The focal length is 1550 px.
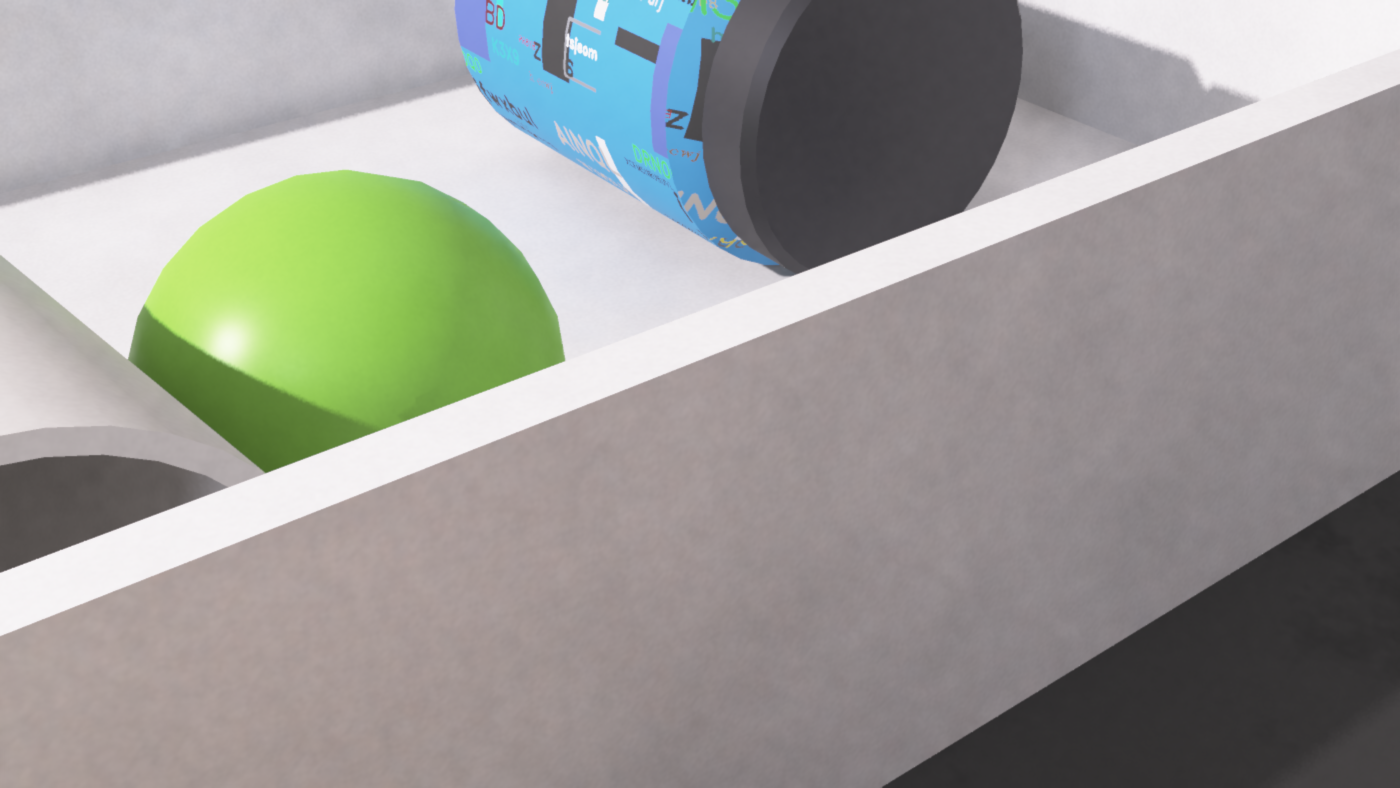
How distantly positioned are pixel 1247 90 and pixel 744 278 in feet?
0.397

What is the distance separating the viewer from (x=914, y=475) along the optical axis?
0.175 metres

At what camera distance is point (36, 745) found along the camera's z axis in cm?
12.0

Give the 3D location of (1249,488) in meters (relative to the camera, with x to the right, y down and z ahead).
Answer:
(0.081, 0.014, 0.228)

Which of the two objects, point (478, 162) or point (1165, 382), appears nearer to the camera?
point (1165, 382)

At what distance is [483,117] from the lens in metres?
0.386

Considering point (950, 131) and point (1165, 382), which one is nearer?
point (1165, 382)

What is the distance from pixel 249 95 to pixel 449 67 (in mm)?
55

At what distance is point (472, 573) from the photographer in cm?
14.0

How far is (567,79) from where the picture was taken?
30.3cm

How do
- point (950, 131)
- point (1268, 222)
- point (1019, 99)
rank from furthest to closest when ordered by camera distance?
point (1019, 99) → point (950, 131) → point (1268, 222)

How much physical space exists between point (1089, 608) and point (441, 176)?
0.199 m

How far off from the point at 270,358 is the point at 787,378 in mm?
72

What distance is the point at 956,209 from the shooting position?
1.013ft

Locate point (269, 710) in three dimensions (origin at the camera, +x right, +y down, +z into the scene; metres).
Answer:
(-0.037, 0.027, 0.133)

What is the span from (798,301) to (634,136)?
142mm

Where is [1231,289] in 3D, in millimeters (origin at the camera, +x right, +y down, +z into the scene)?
(69, -14, 200)

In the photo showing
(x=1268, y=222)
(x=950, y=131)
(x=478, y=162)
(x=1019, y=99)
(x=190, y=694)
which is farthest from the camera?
(x=1019, y=99)

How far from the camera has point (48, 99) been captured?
1.144ft

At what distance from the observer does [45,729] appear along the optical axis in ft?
0.393

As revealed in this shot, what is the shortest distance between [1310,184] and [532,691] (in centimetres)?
12.1

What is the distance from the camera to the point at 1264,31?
0.329 meters

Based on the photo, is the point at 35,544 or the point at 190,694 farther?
the point at 35,544
